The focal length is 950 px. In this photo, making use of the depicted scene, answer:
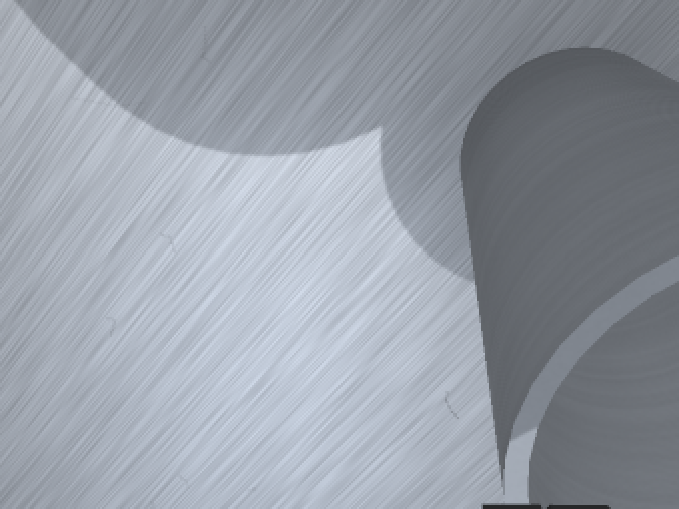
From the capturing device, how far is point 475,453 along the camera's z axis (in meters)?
0.243

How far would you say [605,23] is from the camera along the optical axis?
0.193 meters

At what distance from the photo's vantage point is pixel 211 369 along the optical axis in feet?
0.746

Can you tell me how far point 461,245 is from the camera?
0.215 m

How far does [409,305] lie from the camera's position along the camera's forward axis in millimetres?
221
